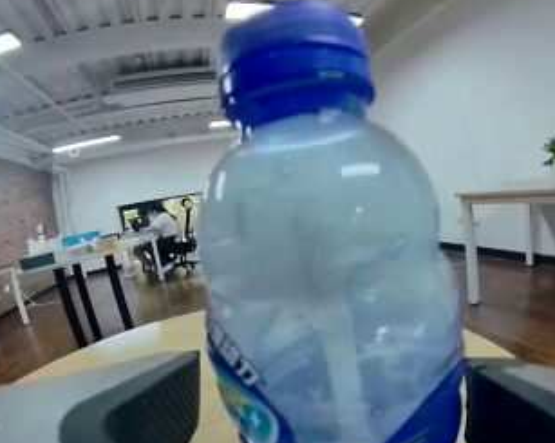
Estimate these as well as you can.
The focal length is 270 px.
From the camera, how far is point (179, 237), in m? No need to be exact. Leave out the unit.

4.02

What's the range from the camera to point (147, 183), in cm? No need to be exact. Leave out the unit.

512

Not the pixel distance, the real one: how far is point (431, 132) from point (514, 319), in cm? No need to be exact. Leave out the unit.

206

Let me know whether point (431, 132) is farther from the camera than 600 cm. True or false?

false

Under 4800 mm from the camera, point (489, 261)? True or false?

true

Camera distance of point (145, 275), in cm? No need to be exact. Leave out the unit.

432

